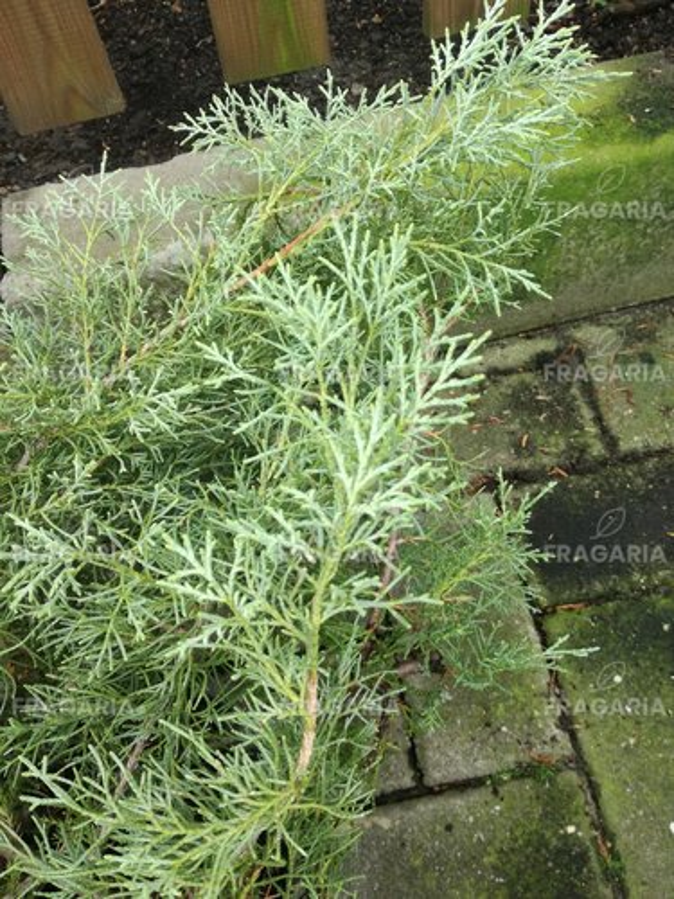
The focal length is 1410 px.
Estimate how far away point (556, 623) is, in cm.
115.2
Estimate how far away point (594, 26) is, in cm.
138.2
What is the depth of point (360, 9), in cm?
141.6
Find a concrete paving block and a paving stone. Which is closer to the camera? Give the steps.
Concrete paving block: pixel (527, 427), depth ≈ 126.9 cm
Paving stone: pixel (489, 721), depth ≈ 110.6 cm
Depths: 110.6 < 126.9
Closer: paving stone
